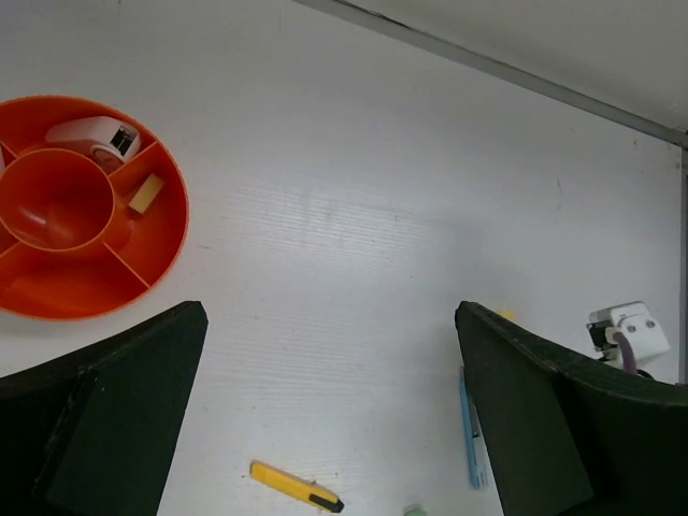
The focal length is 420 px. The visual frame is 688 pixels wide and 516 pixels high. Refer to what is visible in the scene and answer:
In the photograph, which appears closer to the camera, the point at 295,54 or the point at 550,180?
the point at 295,54

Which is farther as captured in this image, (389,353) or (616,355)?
(389,353)

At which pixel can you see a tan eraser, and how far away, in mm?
(145, 191), 323 mm

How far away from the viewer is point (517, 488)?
9.9 cm

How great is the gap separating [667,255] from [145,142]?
0.73m

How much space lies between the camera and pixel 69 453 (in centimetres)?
7.8

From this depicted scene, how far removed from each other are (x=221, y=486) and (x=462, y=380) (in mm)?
276

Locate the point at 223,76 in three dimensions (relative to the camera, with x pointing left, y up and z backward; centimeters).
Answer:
(12.1, 18.2, -40.6)

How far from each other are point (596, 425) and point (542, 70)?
0.61 m

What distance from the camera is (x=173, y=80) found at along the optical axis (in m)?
0.39

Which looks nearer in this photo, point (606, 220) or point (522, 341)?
point (522, 341)

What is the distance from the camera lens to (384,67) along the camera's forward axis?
1.556 feet

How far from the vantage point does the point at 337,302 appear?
1.424ft

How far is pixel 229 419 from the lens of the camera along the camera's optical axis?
15.25 inches

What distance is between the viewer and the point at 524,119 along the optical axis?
548mm

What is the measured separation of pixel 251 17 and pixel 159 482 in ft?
1.43

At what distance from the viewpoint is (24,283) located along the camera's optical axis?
27.8cm

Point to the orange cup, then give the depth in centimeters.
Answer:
(65,285), 30.2 centimeters

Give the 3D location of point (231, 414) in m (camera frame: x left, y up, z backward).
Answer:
(0.107, -0.139, -0.388)
